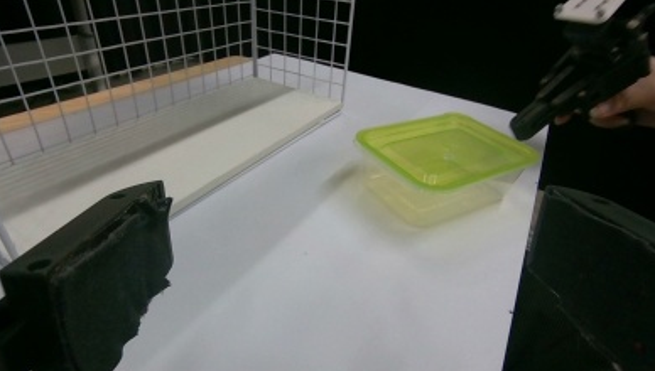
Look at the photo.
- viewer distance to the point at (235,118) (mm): 431
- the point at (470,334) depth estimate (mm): 231
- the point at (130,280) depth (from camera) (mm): 77
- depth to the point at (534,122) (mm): 382
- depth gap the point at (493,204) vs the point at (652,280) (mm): 292
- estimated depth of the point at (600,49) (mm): 341
